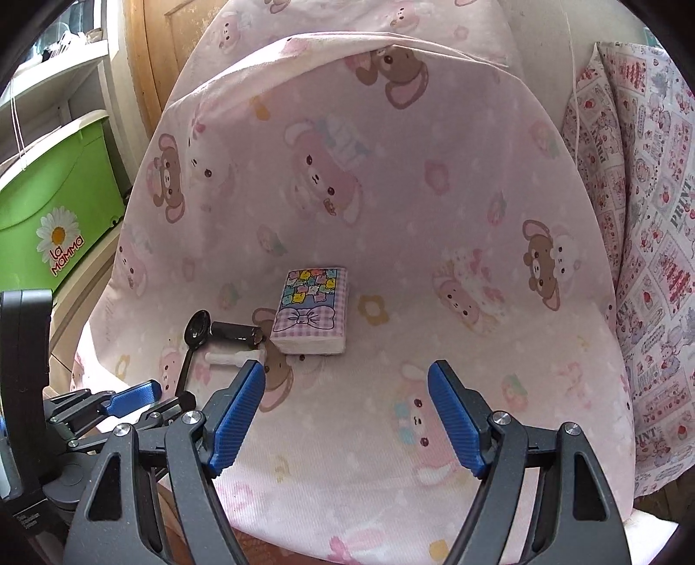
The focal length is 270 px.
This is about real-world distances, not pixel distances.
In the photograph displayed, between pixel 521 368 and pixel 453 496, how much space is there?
0.110 meters

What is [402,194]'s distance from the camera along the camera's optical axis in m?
0.186

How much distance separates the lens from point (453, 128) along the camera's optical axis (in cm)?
14.6

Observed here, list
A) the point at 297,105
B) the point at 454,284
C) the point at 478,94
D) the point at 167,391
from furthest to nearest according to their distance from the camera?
the point at 454,284 → the point at 167,391 → the point at 297,105 → the point at 478,94

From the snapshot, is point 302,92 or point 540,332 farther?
point 540,332

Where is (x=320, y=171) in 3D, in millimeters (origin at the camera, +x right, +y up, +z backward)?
(-20, 90, -181)

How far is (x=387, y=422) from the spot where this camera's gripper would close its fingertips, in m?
0.063

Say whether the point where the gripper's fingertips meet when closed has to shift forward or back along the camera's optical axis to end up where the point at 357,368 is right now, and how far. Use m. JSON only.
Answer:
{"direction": "forward", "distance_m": 0.063}

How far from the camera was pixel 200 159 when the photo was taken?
0.556 ft

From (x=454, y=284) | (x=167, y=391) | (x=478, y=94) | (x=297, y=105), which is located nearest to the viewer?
(x=478, y=94)

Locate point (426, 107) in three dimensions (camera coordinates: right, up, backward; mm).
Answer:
(51, 120, -137)

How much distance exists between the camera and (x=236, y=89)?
0.432 feet

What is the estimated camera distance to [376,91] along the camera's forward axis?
0.133 meters

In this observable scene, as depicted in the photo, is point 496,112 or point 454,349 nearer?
point 496,112

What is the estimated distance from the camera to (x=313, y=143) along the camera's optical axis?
0.169 metres

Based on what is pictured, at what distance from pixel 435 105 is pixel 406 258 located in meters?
0.127

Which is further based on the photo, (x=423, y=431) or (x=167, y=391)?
(x=167, y=391)

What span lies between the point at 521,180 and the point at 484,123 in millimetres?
63

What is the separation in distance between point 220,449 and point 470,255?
226 mm

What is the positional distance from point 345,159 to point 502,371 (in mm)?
195

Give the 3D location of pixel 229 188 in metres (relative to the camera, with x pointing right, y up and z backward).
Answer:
(-0.104, 0.091, -0.206)

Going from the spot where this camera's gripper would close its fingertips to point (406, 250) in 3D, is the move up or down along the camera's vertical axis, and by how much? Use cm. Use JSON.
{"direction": "up", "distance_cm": 7.2}

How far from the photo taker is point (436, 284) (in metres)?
0.237

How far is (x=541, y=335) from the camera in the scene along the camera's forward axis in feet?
0.616

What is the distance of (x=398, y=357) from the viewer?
7.65 inches

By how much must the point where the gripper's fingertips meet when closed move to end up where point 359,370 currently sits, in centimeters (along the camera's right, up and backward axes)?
(0.8, -2.0, -6.1)

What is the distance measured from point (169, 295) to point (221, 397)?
23.3 cm
